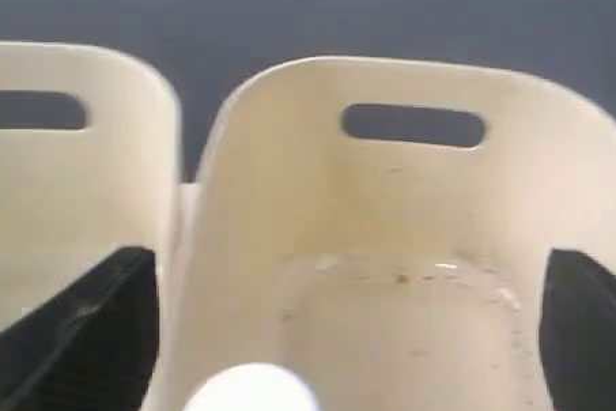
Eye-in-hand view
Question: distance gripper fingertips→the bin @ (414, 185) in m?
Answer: Approx. 0.246 m.

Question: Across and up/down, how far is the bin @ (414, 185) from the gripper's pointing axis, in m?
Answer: Right by 0.034 m, down by 0.091 m.

